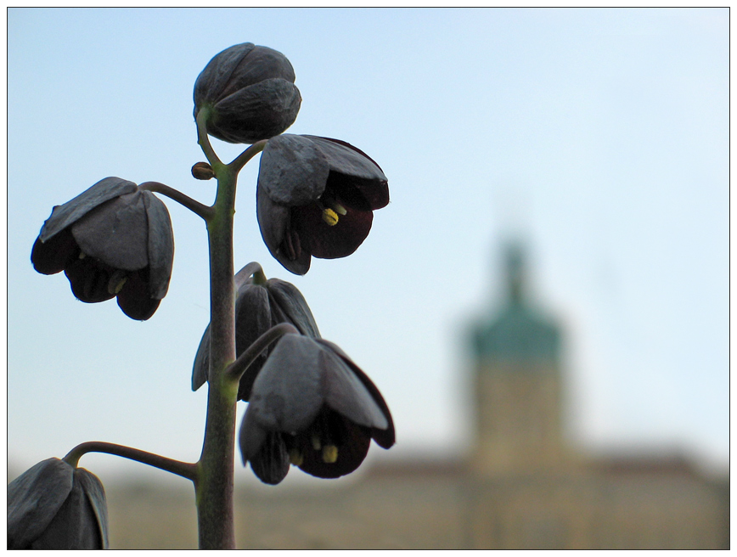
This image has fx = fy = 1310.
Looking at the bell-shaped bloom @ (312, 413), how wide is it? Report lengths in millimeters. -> 21 mm
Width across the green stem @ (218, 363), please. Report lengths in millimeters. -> 4 mm
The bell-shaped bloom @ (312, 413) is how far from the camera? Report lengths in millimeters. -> 186 mm
